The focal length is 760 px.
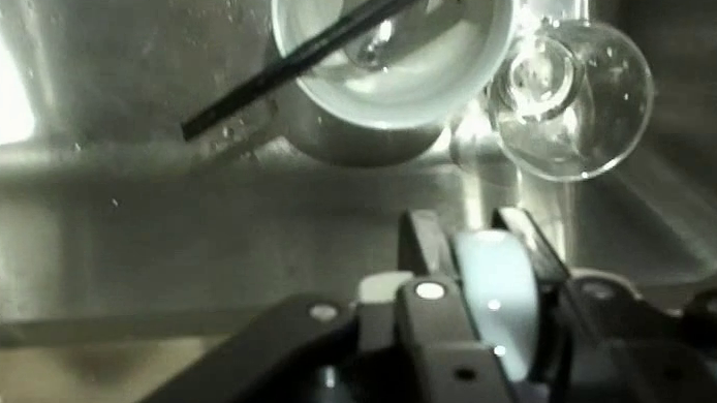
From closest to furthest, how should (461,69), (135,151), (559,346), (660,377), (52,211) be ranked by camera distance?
(660,377), (559,346), (461,69), (52,211), (135,151)

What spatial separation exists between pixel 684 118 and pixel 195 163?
0.845 feet

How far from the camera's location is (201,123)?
34.4 centimetres

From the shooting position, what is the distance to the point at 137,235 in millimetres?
377

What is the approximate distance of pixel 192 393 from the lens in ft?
0.328

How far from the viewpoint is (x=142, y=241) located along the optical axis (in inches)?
14.63

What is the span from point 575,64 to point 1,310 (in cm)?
30.2

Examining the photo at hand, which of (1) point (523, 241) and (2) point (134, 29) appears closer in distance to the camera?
(1) point (523, 241)

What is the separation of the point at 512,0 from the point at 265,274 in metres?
0.163

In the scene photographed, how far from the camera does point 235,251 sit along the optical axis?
13.93 inches

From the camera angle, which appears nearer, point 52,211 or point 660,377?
point 660,377

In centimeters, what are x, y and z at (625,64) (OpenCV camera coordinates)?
(12.5, -6.5, 36.0)

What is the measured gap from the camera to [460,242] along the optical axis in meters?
0.150

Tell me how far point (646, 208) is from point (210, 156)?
0.770ft

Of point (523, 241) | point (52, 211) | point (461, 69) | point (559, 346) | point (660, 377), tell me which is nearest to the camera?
point (660, 377)

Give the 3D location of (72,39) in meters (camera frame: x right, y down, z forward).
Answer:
(-0.159, -0.090, 0.416)

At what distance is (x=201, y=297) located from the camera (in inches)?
12.34

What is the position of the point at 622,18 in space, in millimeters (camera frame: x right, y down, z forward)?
(139, -97, 405)

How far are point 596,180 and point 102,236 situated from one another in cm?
25.1

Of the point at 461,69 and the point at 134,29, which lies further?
the point at 134,29

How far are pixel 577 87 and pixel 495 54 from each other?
8.1cm

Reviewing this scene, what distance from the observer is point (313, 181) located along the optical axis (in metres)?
0.435

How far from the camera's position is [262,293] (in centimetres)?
31.3
